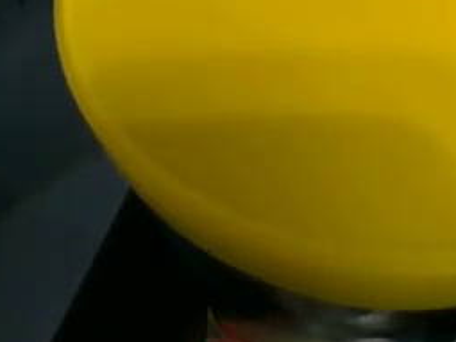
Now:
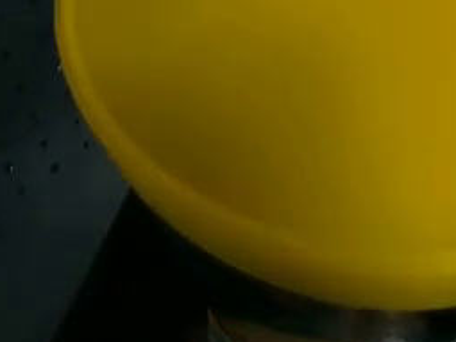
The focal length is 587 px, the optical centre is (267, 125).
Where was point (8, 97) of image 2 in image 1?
out of view
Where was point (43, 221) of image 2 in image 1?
[17, 43]
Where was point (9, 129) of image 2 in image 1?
out of view
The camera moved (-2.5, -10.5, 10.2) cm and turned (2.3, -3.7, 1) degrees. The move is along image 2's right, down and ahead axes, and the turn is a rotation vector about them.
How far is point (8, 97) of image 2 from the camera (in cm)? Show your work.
Match in image 1: out of view, so can't triangulate
Depth by eye ≈ 34.2 cm
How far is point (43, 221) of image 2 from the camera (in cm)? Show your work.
Match in image 1: (17, 43)
Lens distortion: small
Without the rotation = (17, 43) rotated by (-2.3, 3.7, -1) degrees = (61, 73)
Parallax in y = 73 − 221 = -148 px
Pixels from centre = 73 − 125 = -52 px
Depth = (focal length × move down − pixels from centre × move ahead) ÷ parallax = (587 × (-10.5) − (-52) × 10.2) ÷ (-148) = (-6163.5 − (-530.4)) ÷ (-148) = -5633.1 ÷ (-148) = 38.1 cm
